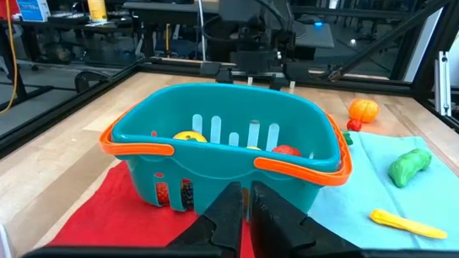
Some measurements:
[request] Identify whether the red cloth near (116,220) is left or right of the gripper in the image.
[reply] Left.
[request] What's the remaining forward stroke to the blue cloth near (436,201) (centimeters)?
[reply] ~19.5 centimeters.
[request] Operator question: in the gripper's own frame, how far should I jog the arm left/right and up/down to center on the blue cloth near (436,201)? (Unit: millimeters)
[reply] 255 millimeters to the right, then 122 millimeters down.
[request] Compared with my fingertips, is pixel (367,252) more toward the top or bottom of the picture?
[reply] Bottom.
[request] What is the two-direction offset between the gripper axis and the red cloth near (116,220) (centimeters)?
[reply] 12.0 centimeters to the left, then 11.3 centimeters down.
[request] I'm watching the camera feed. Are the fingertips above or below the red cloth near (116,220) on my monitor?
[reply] Above.
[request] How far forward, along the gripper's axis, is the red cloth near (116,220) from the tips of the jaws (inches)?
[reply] ~5.6 inches.
